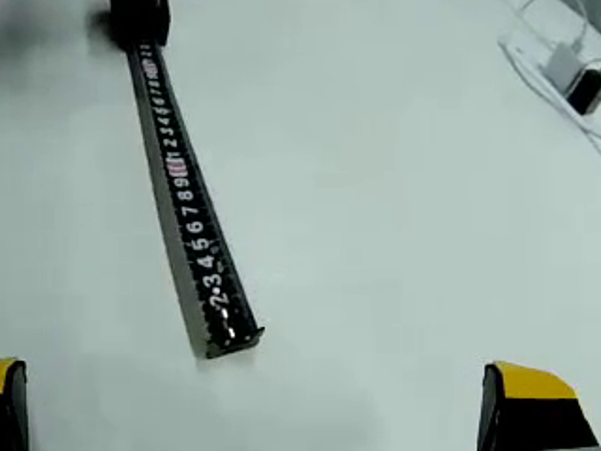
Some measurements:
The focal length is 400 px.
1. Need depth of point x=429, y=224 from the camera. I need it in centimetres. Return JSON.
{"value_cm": 22.6}
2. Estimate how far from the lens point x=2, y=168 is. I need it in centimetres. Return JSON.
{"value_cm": 18.5}
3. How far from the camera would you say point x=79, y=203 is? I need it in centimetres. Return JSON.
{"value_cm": 18.7}
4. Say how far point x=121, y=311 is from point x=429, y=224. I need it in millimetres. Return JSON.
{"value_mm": 172}
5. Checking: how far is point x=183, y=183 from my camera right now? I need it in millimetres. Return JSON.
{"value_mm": 198}
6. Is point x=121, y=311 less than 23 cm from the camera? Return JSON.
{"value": true}
